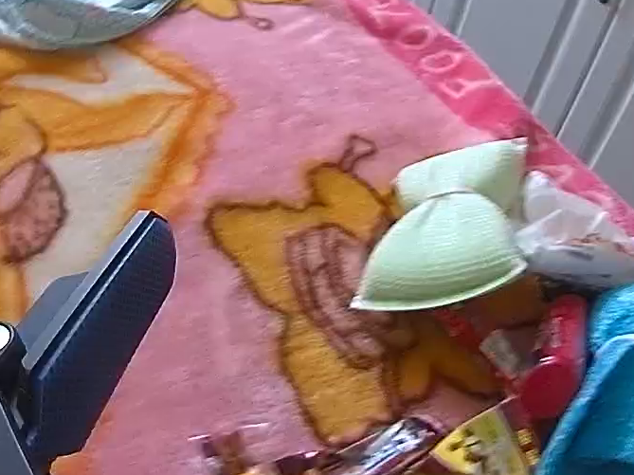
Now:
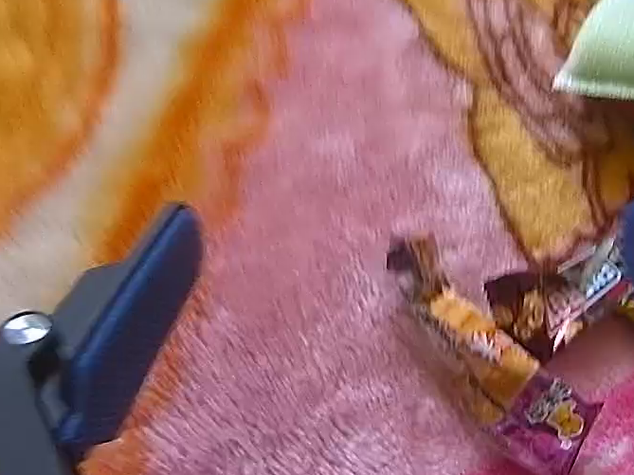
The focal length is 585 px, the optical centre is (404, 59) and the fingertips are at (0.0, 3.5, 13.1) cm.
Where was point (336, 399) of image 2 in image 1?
out of view
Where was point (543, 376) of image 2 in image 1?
out of view
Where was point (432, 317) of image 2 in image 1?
out of view
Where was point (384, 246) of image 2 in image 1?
[207, 441]
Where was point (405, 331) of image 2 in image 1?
out of view
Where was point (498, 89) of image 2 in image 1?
[307, 316]
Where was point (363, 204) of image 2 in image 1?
[194, 413]
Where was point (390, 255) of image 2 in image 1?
[203, 448]
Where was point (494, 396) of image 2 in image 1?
out of view
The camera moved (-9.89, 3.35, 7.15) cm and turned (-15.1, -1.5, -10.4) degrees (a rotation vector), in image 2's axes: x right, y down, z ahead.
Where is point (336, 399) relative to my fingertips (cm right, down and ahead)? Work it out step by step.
In image 1: out of view, so can't triangulate
Estimated depth ≈ 13.7 cm
Right of the camera ≈ -1.8 cm
Down from the camera ≈ 9.1 cm
Offset = (right, down, depth) - fingertips = (-1.8, 9.1, 13.7) - (0.0, 3.5, 13.1) = (-1.8, 5.6, 0.6) cm
Between the fingers? no
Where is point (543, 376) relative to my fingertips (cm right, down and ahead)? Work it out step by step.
In image 1: out of view, so can't triangulate
Estimated depth ≈ 14.0 cm
Right of the camera ≈ 3.8 cm
Down from the camera ≈ 8.7 cm
Offset = (right, down, depth) - fingertips = (3.8, 8.7, 14.0) - (0.0, 3.5, 13.1) = (3.8, 5.2, 0.9) cm
Between the fingers? no
